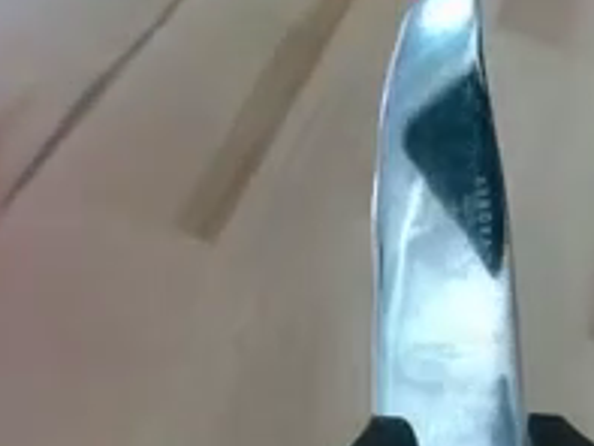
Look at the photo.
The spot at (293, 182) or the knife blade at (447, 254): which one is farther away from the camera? The spot at (293, 182)
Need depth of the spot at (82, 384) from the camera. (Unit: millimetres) Approx. 186 mm
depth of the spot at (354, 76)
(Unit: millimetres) Approx. 279 mm
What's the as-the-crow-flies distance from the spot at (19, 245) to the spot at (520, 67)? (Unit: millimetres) Approx. 166 mm
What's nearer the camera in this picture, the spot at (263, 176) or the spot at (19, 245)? The spot at (19, 245)
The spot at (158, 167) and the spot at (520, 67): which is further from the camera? The spot at (520, 67)
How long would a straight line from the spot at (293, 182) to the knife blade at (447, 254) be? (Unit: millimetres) Approx. 129 mm
